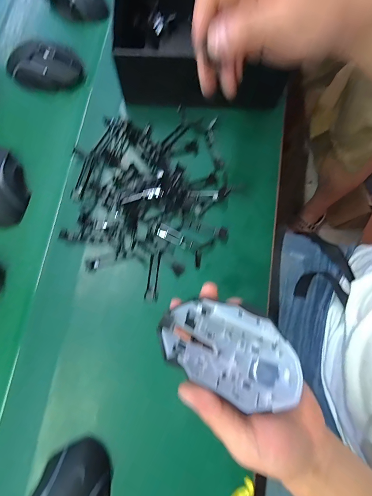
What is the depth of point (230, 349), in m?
0.217
